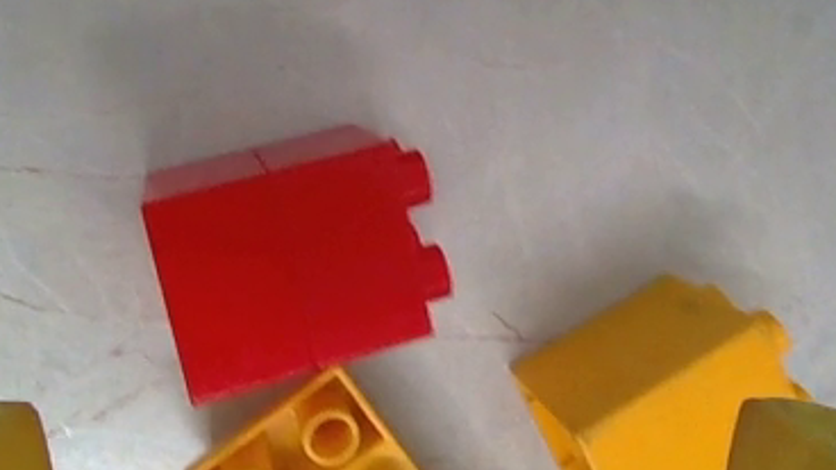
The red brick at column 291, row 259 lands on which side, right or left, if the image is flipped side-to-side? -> right
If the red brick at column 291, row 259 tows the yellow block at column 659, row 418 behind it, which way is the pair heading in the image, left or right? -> left
